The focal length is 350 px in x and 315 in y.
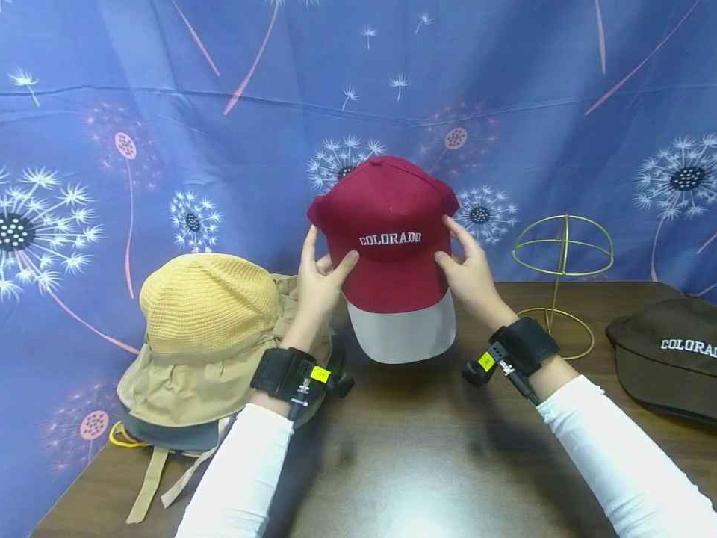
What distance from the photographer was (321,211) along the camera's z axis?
456mm

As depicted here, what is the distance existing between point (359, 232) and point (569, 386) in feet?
0.971

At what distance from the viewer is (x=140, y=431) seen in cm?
51.1

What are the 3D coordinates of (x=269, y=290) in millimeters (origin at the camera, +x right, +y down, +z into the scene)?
(-136, 36, 554)

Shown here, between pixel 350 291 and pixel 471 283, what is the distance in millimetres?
165

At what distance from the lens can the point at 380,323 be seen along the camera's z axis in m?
0.557

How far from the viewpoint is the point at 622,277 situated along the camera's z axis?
0.741 m

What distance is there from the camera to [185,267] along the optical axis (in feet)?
1.585

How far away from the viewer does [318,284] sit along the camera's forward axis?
1.465ft

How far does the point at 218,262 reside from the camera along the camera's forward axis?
1.660 feet

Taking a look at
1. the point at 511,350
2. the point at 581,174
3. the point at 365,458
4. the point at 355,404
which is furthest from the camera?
the point at 581,174

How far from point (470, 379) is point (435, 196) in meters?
0.251

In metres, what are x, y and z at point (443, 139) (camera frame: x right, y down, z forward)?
(0.150, -0.255, 0.602)

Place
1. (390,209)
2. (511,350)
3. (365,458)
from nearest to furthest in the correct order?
(511,350) < (390,209) < (365,458)

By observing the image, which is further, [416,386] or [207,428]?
[416,386]

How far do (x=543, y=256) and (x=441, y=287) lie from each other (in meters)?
0.411

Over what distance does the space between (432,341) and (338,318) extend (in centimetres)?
23.9

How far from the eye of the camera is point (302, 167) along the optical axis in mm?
689

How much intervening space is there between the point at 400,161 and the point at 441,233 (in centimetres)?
11.7

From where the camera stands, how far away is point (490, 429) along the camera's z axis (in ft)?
1.552

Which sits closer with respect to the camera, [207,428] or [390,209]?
[390,209]

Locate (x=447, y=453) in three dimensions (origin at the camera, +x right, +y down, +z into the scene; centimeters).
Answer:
(12.0, 27.4, 45.5)
